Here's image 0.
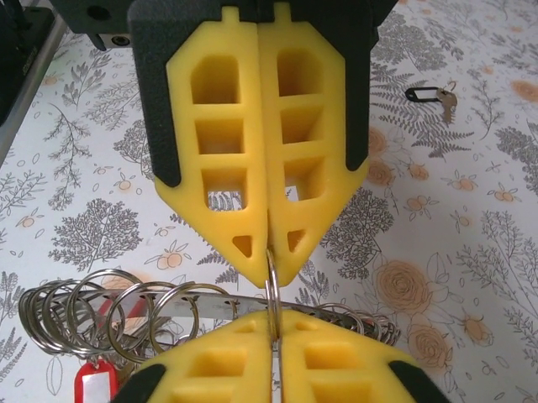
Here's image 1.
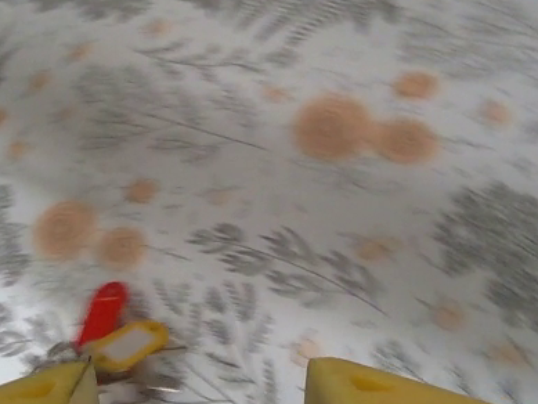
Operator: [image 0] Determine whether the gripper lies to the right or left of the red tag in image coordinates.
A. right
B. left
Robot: A
